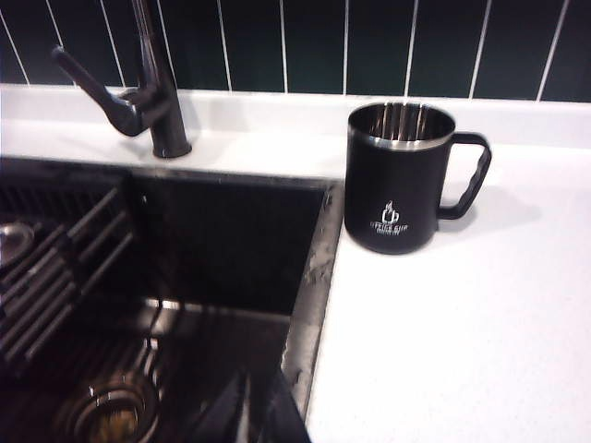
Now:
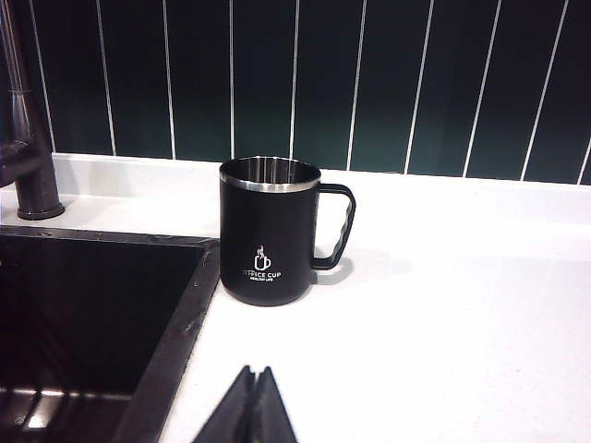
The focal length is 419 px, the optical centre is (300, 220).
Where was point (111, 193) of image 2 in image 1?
[229, 128]
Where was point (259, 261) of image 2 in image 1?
[387, 215]
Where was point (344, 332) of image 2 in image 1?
[471, 286]
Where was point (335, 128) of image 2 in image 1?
[460, 52]
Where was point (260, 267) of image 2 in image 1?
[388, 220]
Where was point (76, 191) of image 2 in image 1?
[198, 126]
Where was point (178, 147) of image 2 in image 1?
[290, 80]
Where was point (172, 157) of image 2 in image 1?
[284, 90]
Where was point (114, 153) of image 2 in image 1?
[230, 88]
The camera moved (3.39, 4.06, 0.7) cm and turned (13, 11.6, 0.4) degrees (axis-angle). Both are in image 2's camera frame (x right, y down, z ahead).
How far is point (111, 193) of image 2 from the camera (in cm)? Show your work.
Same point in image 1: (229, 128)
Lens distortion: small
Corrected for the turn = (229, 128) rotated by (-13, -11.6, -0.4) degrees = (140, 223)
Parallax in y = 223 - 193 = 30 px
Pixels from centre = 223 - 220 = 3 px
Depth = (focal length * move down - pixels from centre * move ahead) / parallax = (419 * 4.06 - 3 * 0.7) / 30 = (1701.14 - 2.1) / 30 = 1699.04 / 30 = 56.6 cm
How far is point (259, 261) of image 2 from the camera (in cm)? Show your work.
Same point in image 1: (387, 215)
Lens distortion: small
Corrected for the turn = (387, 215) rotated by (-13, -11.6, -0.4) degrees = (302, 311)
Parallax in y = 311 - 261 = 50 px
Pixels from centre = 311 - 220 = 91 px
Depth = (focal length * move down - pixels from centre * move ahead) / parallax = (419 * 4.06 - 91 * 0.7) / 50 = (1701.14 - 63.7) / 50 = 1637.44 / 50 = 32.7 cm
